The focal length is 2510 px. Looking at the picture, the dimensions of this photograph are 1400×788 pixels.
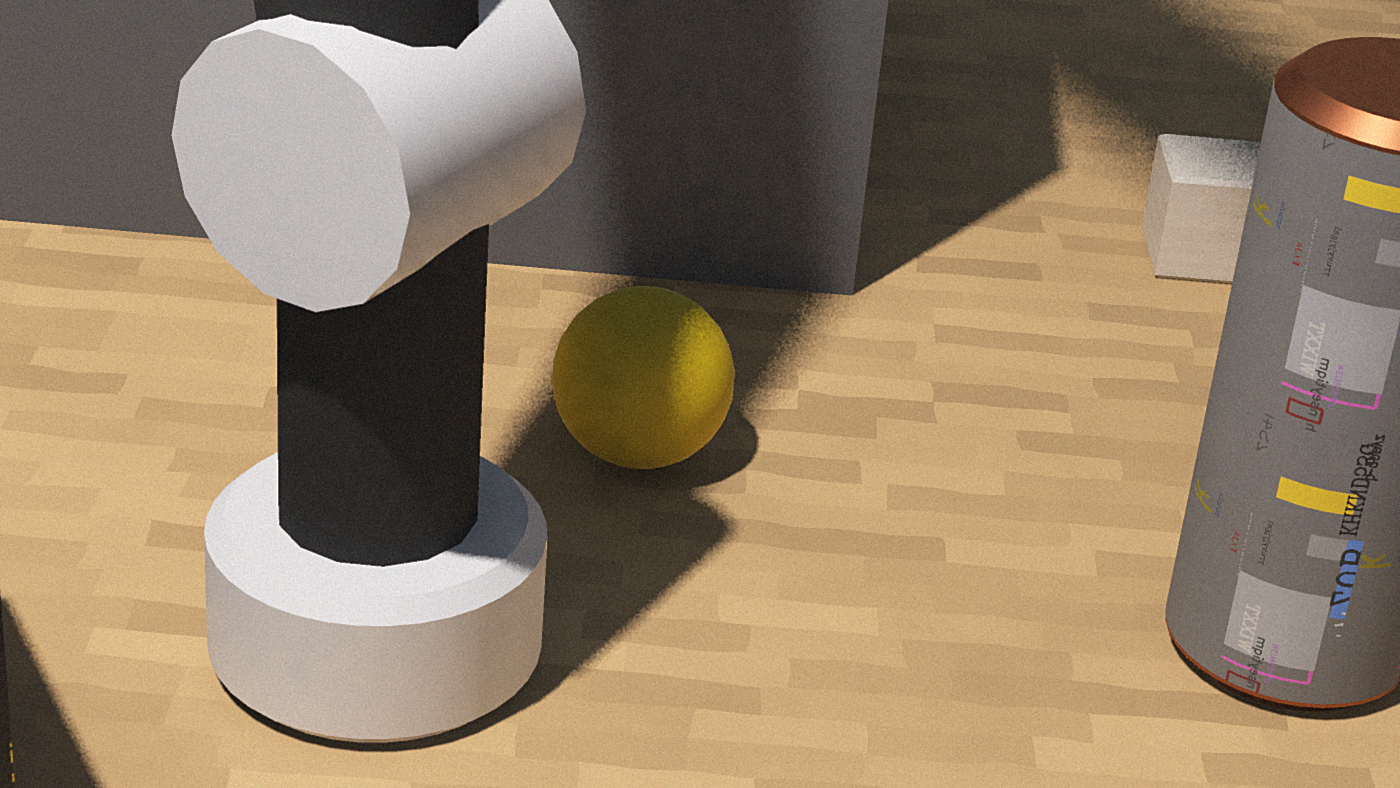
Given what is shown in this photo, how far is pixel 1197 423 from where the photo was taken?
633mm

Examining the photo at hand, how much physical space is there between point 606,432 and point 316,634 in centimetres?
11.3

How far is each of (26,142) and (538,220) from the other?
0.451ft

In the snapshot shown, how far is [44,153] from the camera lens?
0.668 m

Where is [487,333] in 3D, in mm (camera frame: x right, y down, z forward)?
(-55, -16, 645)

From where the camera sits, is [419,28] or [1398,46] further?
[1398,46]

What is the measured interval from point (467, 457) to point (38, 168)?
0.775 ft

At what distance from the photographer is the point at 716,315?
66.3 cm

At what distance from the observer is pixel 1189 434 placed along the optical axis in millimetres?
628

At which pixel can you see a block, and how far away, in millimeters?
[1198, 206], 690 millimeters

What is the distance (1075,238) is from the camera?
721 millimetres

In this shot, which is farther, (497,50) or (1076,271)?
(1076,271)

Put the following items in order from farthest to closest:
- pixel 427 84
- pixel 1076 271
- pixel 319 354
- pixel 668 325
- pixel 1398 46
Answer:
pixel 1076 271 > pixel 668 325 > pixel 1398 46 > pixel 319 354 > pixel 427 84

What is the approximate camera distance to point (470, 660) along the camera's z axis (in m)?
0.490

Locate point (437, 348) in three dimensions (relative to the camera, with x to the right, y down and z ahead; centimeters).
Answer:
(-4.9, -0.8, 46.8)

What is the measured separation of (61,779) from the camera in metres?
0.479

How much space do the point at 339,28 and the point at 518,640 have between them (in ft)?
0.438

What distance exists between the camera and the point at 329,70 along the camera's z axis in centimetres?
42.6
